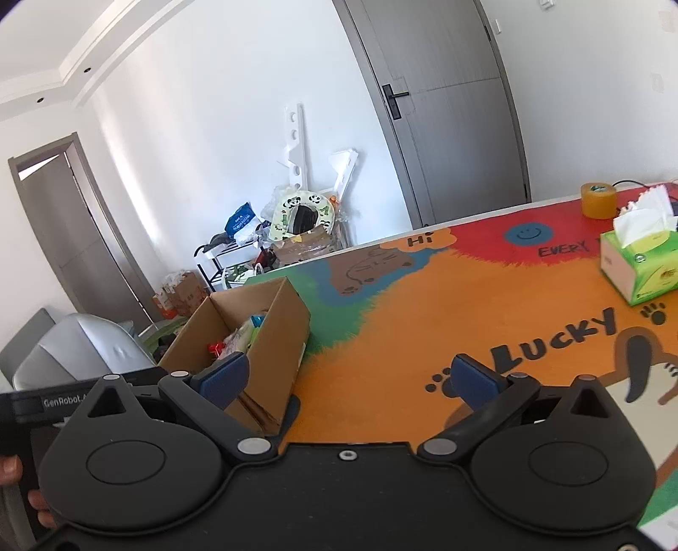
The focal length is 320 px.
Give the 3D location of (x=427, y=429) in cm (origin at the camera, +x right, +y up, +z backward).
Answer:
(7.5, -14.5, -27.5)

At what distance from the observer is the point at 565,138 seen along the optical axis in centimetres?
107.7

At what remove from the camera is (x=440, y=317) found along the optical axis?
409mm

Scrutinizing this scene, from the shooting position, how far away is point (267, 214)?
6.053 ft

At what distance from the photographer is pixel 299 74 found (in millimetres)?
1641

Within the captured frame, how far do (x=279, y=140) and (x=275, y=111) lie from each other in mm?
200

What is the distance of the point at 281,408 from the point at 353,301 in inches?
9.14

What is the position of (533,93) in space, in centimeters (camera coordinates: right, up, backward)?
(94.1, 95.3, -120.6)

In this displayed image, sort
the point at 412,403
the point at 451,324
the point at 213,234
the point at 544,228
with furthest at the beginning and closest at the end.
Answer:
the point at 213,234, the point at 544,228, the point at 451,324, the point at 412,403

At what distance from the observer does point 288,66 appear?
5.297ft

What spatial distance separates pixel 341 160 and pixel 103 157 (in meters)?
2.160

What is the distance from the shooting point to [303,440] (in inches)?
12.26

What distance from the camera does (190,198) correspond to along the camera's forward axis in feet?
7.156

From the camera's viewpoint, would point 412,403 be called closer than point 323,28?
Yes

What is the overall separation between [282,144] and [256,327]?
177.5 centimetres

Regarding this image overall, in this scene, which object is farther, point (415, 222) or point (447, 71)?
point (415, 222)

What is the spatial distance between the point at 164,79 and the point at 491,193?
247.0 cm

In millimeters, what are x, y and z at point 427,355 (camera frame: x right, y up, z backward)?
(93, -90, -359)

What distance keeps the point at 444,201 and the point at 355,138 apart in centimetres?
69.4

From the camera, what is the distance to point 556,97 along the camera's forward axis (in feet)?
3.265

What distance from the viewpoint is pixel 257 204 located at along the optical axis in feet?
7.016

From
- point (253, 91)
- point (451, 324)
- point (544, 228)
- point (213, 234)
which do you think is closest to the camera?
point (451, 324)

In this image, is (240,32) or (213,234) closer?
(240,32)
